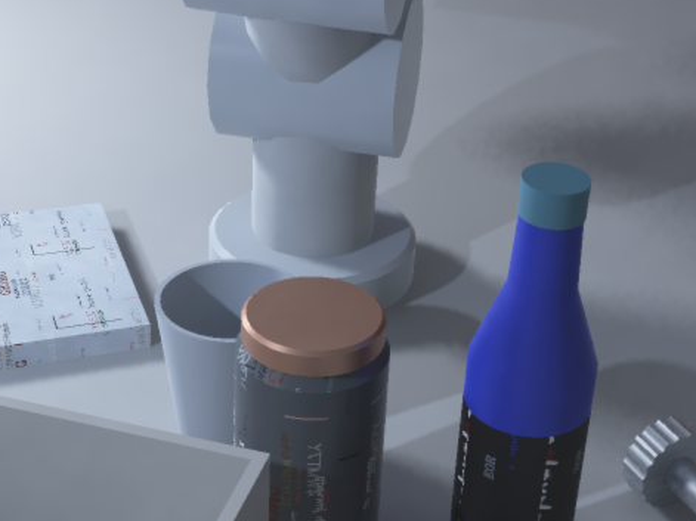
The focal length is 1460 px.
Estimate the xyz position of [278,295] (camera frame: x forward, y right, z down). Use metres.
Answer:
(0.699, -0.033, 0.017)

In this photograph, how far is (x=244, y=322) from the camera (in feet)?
2.233

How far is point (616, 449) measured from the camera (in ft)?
2.739

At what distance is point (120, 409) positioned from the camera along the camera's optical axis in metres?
0.848

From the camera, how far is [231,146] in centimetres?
114.4

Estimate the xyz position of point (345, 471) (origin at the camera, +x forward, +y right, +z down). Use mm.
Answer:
(696, -1, 101)

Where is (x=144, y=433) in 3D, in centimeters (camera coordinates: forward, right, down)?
(63.7, -8.8, 7.5)

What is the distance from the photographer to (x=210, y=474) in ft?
2.083

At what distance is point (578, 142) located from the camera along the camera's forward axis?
1180 millimetres

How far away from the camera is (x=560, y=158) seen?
115.3 centimetres

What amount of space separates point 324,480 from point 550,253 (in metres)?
0.163

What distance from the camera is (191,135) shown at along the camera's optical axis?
1.158 metres

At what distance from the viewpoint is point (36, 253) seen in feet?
3.156
